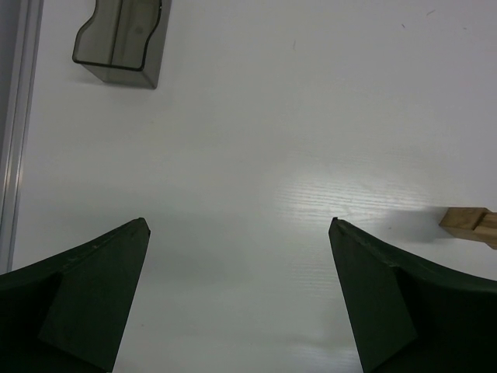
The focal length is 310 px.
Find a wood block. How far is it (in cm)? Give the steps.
Location: (460, 221)
Endpoints: (462, 238), (466, 208)
Apparent size = √((466 - 462)² + (238 - 208)²) = 30 px
Real size ≈ 3.6 cm
Depth = focal length × real size / apparent size = 310 × 3.6 / 30 = 37.2 cm
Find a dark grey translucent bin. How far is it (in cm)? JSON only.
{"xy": [119, 43], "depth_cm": 39.5}
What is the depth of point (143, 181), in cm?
38.6
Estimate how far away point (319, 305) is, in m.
0.380
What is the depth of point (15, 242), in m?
0.378
